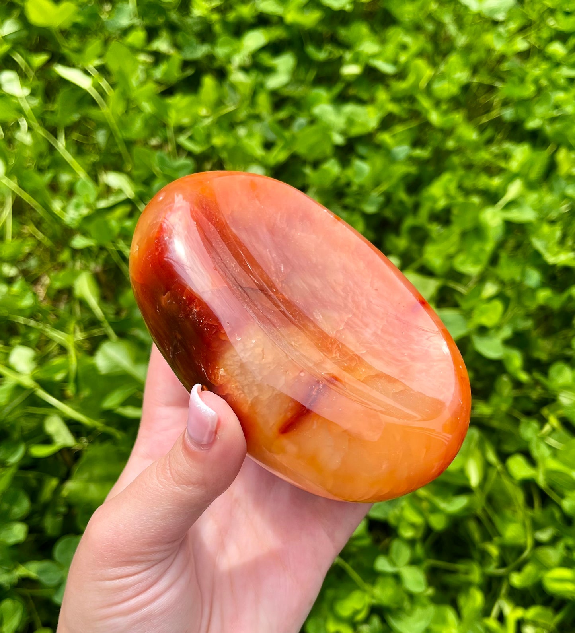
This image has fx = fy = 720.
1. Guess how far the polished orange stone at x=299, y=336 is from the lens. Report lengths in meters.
0.202 m
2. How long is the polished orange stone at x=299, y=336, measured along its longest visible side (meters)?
0.110 m
